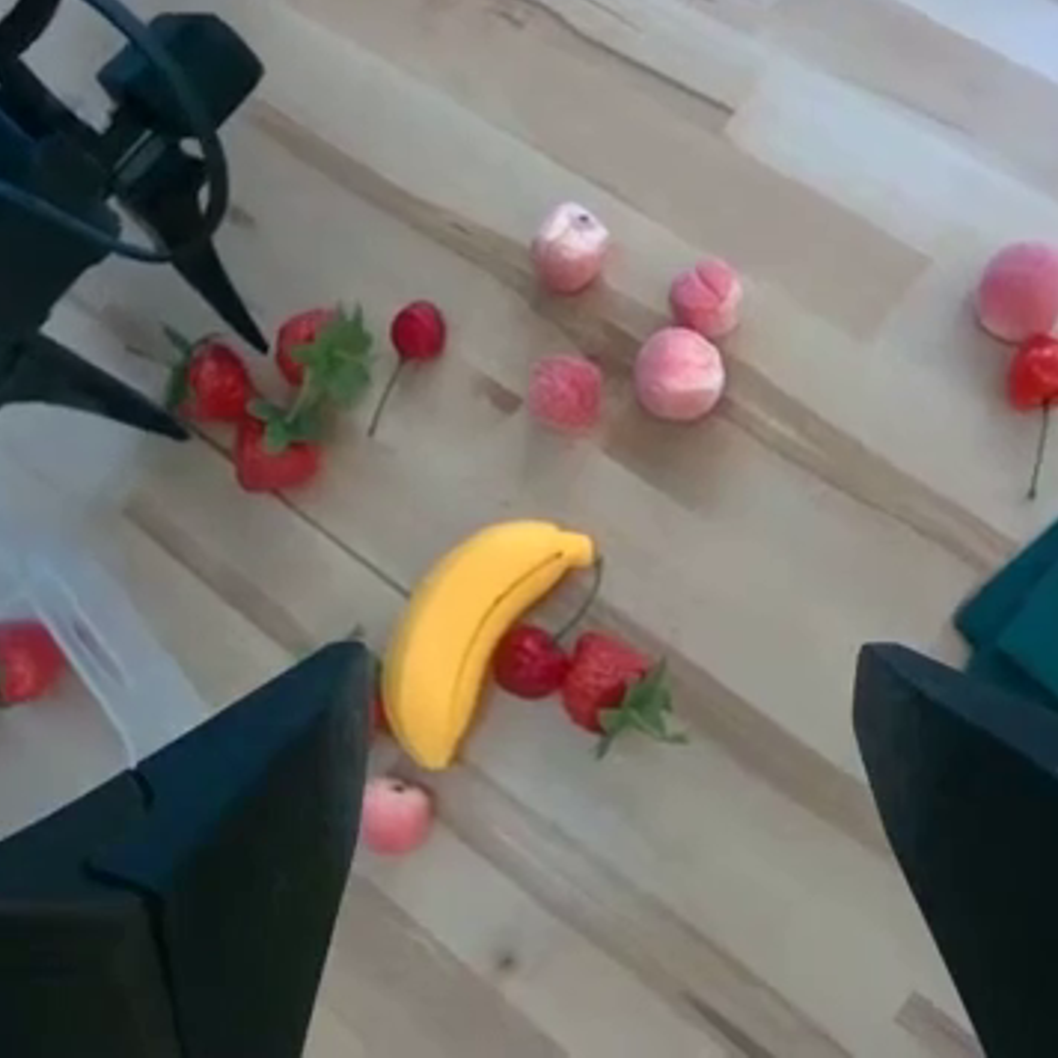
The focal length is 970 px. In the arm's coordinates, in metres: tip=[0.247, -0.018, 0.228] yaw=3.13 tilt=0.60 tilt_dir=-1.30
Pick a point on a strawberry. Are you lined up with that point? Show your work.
Strawberry: pixel (530, 658)
Spot straight below the gripper: (710, 715)
Offset right in the picture: about -0.060 m
Offset up in the picture: about 0.019 m
Picture right, in the arm's axes = (cos(yaw), sin(yaw)) = (cos(3.13), sin(3.13)) = (-1.000, 0.012)
Picture up, in the arm's axes = (-sin(yaw), cos(yaw)) = (-0.012, -1.000)
Move = offset right * picture right + offset up * picture up = -0.060 * (-1.000, 0.012) + 0.019 * (-0.012, -1.000) = (0.060, -0.020) m
New position = tip + move = (0.247, -0.018) + (0.060, -0.020) = (0.307, -0.038) m
Distance to move = sqrt(0.060^2 + (-0.020)^2) = 0.063 m
Lined up (within 0.02 m)? 0.063 >= 0.02, so no
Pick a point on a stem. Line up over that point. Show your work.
Stem: pixel (575, 616)
Spot straight below the gripper: (710, 715)
Offset right in the picture: about -0.048 m
Offset up in the picture: about 0.035 m
Picture right, in the arm's axes = (cos(yaw), sin(yaw)) = (cos(3.13), sin(3.13)) = (-1.000, 0.012)
Picture up, in the arm's axes = (-sin(yaw), cos(yaw)) = (-0.012, -1.000)
Move = offset right * picture right + offset up * picture up = -0.048 * (-1.000, 0.012) + 0.035 * (-0.012, -1.000) = (0.048, -0.036) m
New position = tip + move = (0.247, -0.018) + (0.048, -0.036) = (0.295, -0.054) m
Distance to move = sqrt(0.048^2 + (-0.036)^2) = 0.060 m
Lined up before the move (within 0.02 m)? 0.060 >= 0.02, so no
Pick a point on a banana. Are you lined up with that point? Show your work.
Banana: pixel (515, 557)
Spot straight below the gripper: (710, 715)
Offset right in the picture: about -0.064 m
Offset up in the picture: about 0.053 m
Picture right, in the arm's axes = (cos(yaw), sin(yaw)) = (cos(3.13), sin(3.13)) = (-1.000, 0.012)
Picture up, in the arm's axes = (-sin(yaw), cos(yaw)) = (-0.012, -1.000)
Move = offset right * picture right + offset up * picture up = -0.064 * (-1.000, 0.012) + 0.053 * (-0.012, -1.000) = (0.063, -0.054) m
New position = tip + move = (0.247, -0.018) + (0.063, -0.054) = (0.310, -0.072) m
Distance to move = sqrt(0.063^2 + (-0.054)^2) = 0.083 m
Lined up (within 0.02 m)? 0.083 >= 0.02, so no
